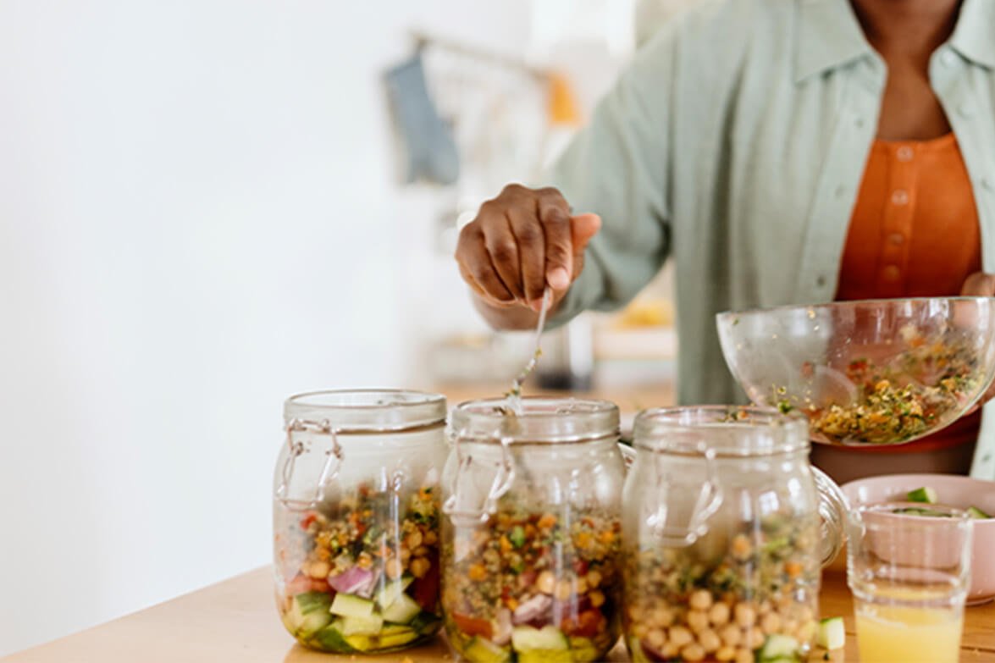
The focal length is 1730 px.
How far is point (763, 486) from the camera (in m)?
0.974
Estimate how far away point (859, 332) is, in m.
1.144
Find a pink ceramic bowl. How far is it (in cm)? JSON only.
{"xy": [989, 533], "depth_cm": 112.6}
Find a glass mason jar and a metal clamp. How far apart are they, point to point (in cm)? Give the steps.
Glass mason jar: pixel (360, 517), depth ≈ 105.1 cm
Metal clamp: pixel (697, 511), depth ≈ 96.7 cm
Gap in the image plane ≈ 20.3 cm
Depth gap = 105.1 - 96.7 = 8.4 cm
Straight-line distance = sqrt(gap in the image plane^2 + depth gap^2) = sqrt(20.3^2 + 8.4^2) = 22.0 cm
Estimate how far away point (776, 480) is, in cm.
97.8
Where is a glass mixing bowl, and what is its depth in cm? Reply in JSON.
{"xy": [870, 363], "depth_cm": 115.2}
